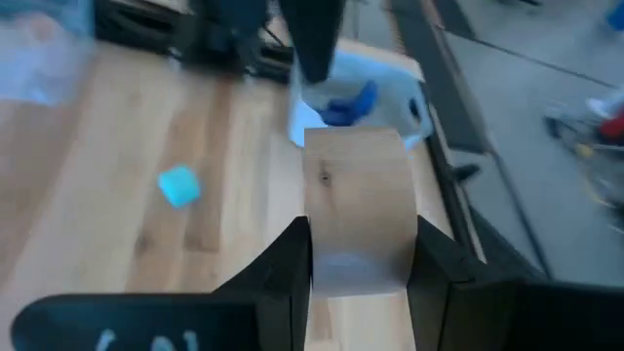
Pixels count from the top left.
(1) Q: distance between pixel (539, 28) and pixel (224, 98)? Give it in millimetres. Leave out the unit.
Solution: 4773
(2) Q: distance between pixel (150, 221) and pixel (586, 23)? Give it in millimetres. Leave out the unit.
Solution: 6266
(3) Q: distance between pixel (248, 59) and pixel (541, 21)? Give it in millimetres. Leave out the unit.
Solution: 4980
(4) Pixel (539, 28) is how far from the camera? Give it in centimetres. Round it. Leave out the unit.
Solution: 386
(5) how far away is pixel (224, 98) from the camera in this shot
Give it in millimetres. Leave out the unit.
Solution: 462
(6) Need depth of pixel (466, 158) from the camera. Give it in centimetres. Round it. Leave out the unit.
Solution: 209
